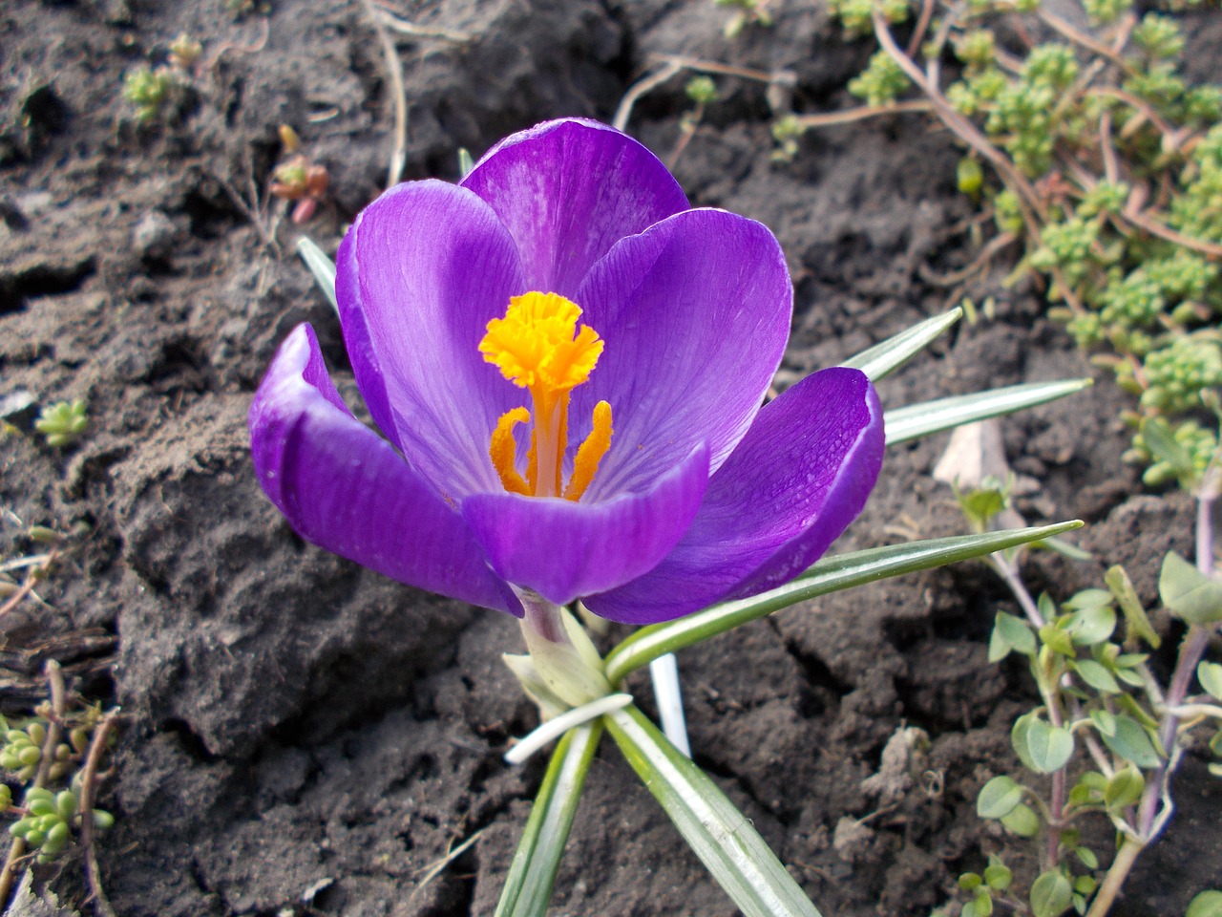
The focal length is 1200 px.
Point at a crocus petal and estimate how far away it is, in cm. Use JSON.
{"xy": [431, 324], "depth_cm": 14.0}
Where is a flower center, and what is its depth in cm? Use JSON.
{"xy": [548, 379], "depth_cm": 13.2}
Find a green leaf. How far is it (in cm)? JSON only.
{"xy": [815, 586], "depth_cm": 13.7}
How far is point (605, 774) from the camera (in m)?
0.160
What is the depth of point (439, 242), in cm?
13.7
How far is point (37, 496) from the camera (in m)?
0.174
